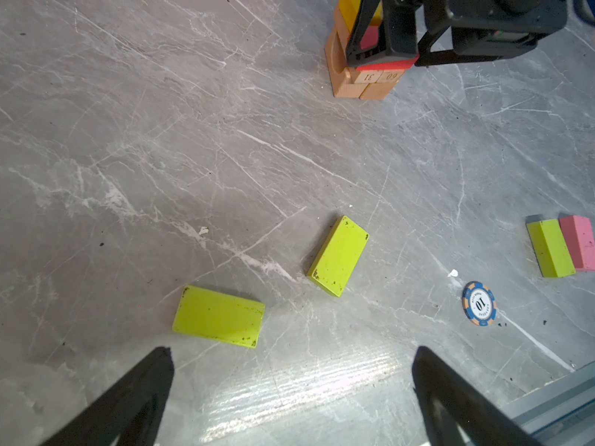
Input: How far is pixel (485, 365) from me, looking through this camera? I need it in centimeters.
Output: 25.1 cm.
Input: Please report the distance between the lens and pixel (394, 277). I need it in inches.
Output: 9.6 in.
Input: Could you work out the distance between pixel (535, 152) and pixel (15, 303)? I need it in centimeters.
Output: 54.9 cm.
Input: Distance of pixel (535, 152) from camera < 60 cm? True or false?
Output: True.
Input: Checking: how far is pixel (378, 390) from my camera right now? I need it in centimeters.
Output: 21.8 cm.
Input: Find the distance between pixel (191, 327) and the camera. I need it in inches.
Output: 6.9 in.
